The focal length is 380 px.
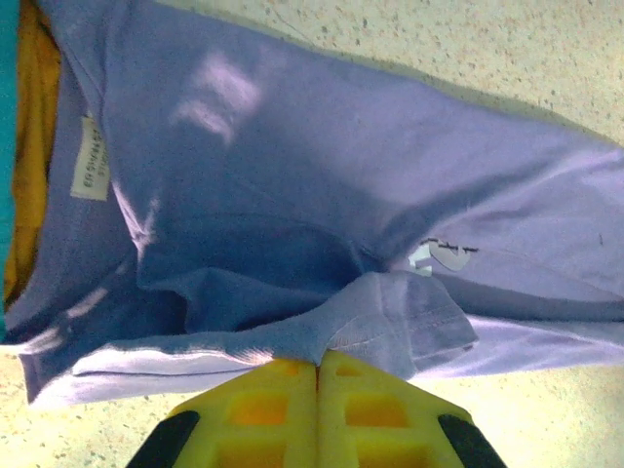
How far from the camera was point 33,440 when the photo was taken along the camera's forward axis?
0.693 feet

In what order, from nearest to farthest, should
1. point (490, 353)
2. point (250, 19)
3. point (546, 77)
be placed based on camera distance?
point (250, 19) → point (546, 77) → point (490, 353)

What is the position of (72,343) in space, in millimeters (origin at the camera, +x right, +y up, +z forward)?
(-125, -58, 196)

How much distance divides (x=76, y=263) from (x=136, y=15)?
0.413 feet

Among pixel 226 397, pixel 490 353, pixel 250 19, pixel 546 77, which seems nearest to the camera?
pixel 226 397

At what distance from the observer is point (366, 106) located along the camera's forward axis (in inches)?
9.14

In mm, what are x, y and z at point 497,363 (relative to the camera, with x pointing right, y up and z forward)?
(163, -114, 330)

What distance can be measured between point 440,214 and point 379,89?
95 millimetres

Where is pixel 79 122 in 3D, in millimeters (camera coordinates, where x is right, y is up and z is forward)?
(-112, 54, 181)

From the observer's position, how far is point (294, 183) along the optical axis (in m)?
0.232

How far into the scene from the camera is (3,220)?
14.4cm

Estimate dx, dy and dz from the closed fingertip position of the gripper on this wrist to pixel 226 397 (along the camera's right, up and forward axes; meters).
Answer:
(-0.017, 0.004, -0.024)

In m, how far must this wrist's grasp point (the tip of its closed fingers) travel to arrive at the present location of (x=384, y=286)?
0.122

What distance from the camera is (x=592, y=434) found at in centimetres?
43.2

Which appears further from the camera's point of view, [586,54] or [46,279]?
[586,54]

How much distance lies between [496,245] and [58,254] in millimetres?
297

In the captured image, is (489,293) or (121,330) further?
(489,293)

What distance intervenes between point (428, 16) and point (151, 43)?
0.552 feet

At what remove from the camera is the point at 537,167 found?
0.285m

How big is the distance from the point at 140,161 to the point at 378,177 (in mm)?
142

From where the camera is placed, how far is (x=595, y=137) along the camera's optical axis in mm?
314

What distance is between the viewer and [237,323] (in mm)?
209

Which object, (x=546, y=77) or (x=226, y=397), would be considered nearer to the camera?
(x=226, y=397)

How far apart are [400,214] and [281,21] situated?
0.456 feet

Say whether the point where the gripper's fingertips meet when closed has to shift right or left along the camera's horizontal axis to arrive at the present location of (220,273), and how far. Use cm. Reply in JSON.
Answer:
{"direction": "left", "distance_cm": 5.3}

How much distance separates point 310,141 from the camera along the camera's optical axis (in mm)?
228

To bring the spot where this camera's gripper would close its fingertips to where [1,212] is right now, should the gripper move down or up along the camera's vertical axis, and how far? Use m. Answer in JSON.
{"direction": "up", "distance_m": 0.042}
